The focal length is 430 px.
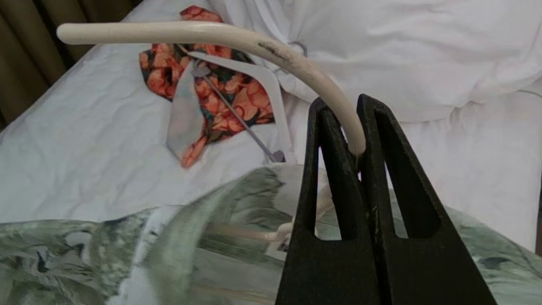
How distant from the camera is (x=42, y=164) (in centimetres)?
100.6

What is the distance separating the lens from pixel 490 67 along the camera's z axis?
0.896 meters

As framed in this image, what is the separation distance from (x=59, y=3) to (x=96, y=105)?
0.828 m

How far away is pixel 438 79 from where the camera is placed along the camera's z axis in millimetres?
896

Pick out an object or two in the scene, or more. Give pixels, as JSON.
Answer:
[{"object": "shirt", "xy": [93, 267]}]

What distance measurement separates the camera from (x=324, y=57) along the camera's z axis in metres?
0.951

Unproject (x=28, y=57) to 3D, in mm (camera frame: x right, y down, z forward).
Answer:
(-920, -364, 1707)

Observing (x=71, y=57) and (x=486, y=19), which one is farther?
(x=71, y=57)

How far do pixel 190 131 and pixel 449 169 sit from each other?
0.596 meters

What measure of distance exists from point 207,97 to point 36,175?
1.325 feet

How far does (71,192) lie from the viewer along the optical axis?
96.4 cm

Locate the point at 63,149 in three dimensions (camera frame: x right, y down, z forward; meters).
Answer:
(-0.465, -0.009, 1.021)

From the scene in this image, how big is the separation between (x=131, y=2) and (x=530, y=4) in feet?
5.664

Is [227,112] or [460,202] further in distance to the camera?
[227,112]

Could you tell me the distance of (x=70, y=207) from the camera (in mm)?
945

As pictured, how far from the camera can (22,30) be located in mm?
1635

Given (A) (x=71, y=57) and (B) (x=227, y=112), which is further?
(A) (x=71, y=57)

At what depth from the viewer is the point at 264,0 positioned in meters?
1.012
